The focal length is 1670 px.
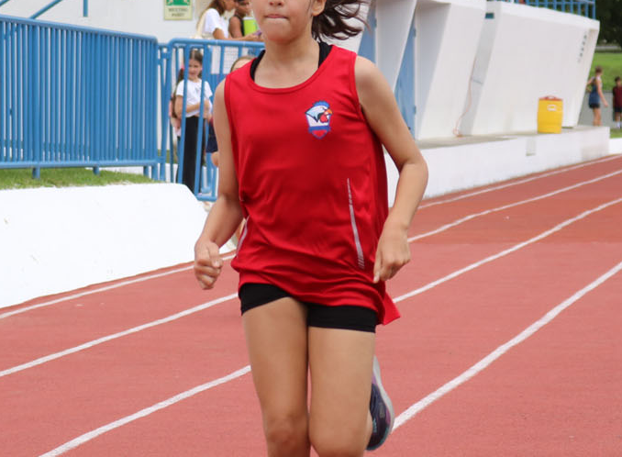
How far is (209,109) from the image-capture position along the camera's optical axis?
1665 cm

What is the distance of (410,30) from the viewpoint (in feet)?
89.3

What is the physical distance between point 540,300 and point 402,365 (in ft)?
10.7

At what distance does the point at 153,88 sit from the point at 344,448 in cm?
1208

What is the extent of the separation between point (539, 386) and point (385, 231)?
14.6 feet

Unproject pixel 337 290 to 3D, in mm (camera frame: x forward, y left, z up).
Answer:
(4712, -73, -174)

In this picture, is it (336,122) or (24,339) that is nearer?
(336,122)

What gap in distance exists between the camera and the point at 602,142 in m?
38.4

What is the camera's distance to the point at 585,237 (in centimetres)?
1796

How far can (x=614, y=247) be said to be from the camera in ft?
55.1

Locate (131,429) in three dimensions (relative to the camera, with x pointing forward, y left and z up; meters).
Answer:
(7.80, 0.83, -0.93)

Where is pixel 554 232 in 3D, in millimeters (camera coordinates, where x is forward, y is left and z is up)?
(18566, -2690, -43)

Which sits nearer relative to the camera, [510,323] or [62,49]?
[510,323]

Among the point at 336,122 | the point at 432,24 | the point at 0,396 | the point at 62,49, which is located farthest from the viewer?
the point at 432,24

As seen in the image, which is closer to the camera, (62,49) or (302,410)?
(302,410)

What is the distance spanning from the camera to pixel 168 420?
8.02 metres

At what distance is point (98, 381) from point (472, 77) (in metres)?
23.4

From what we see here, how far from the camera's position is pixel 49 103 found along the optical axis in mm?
14381

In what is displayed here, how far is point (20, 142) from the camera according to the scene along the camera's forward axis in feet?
45.5

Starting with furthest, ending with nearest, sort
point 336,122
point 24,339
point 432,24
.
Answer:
point 432,24 → point 24,339 → point 336,122

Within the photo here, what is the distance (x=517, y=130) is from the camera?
35.3m

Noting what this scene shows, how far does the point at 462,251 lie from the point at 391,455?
30.4 feet

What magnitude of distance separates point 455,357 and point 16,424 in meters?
3.02
